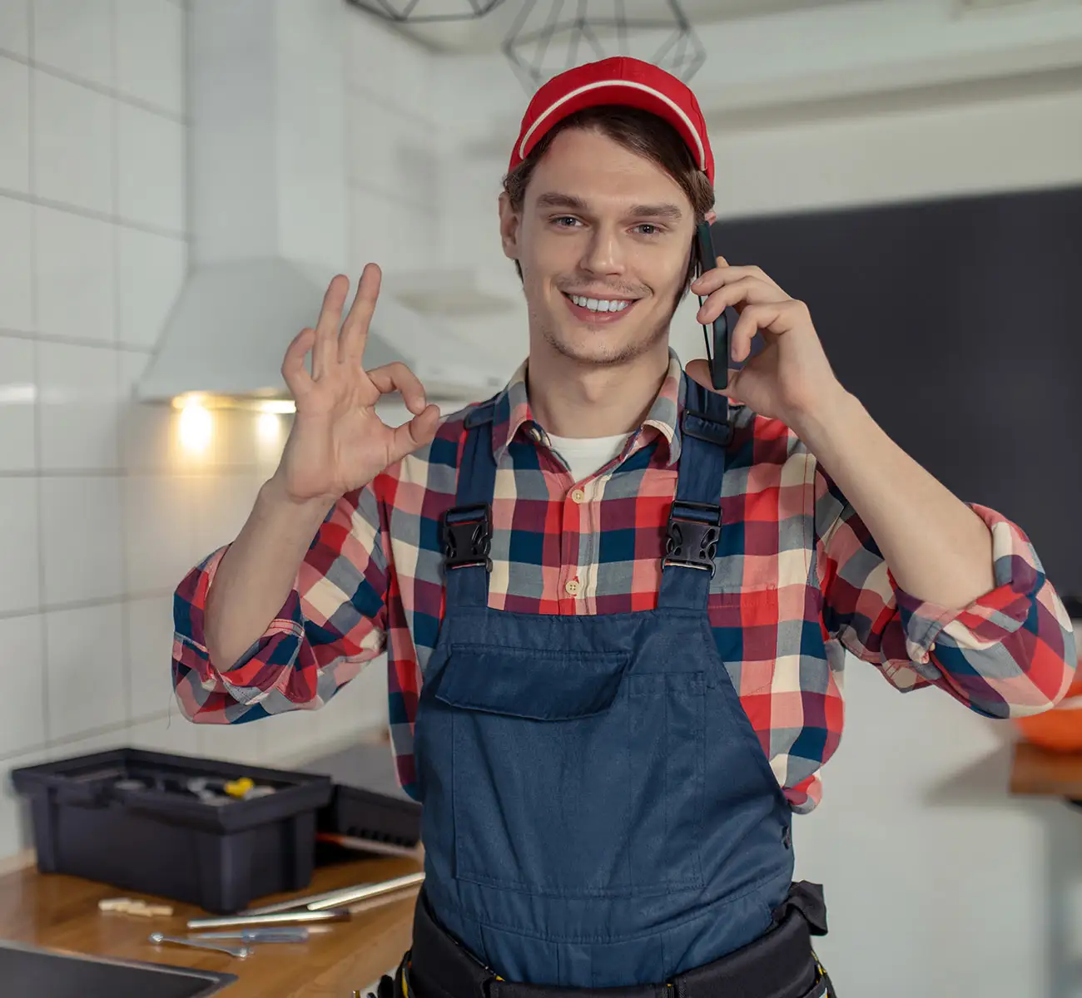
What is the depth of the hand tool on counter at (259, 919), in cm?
153.8
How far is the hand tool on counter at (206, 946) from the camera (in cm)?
147.3
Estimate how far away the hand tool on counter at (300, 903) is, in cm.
157.8
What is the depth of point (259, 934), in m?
1.498
